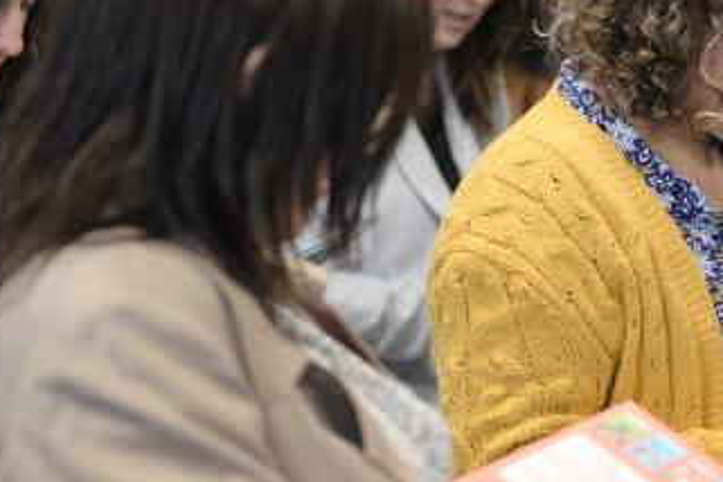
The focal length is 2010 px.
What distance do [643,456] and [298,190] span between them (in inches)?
21.1

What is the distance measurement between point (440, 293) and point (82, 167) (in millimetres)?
832

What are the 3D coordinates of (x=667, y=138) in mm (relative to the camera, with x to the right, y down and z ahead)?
(336, -113, 2196)

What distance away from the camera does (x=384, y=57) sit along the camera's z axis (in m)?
1.24

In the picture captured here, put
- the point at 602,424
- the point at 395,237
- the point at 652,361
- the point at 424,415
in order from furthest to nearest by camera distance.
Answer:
the point at 395,237 → the point at 652,361 → the point at 602,424 → the point at 424,415

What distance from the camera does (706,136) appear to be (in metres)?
2.22

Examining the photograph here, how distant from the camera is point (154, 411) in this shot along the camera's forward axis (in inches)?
45.5

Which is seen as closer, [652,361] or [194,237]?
[194,237]

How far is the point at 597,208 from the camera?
6.81 feet

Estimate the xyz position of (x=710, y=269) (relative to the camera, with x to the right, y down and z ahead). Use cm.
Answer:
(37, 3, 213)

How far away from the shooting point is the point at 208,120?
1216 mm

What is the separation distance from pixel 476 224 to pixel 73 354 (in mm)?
917

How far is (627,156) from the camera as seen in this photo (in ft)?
7.04

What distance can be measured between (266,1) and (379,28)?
0.07 meters

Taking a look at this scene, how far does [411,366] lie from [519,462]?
4.10 feet

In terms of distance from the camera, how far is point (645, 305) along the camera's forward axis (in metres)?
2.04

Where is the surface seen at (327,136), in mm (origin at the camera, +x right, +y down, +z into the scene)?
(-21, -64, 1241)

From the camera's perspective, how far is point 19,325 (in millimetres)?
1188

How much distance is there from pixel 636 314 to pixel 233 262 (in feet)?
2.83

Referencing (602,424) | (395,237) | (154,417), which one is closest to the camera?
(154,417)

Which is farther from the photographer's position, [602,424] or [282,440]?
[602,424]

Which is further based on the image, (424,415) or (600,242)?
(600,242)

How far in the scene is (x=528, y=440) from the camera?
1.93 meters
